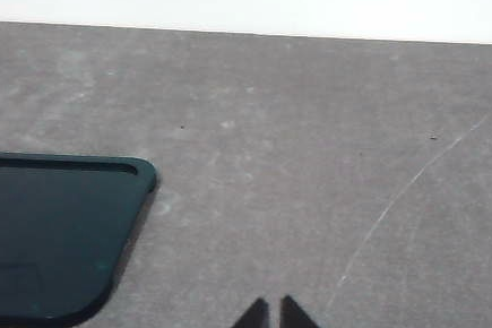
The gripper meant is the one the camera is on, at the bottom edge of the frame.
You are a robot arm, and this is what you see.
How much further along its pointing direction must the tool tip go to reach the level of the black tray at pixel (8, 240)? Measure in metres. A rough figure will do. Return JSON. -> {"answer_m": 0.18}
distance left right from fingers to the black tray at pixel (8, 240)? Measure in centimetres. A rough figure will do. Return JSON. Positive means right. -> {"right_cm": -16}
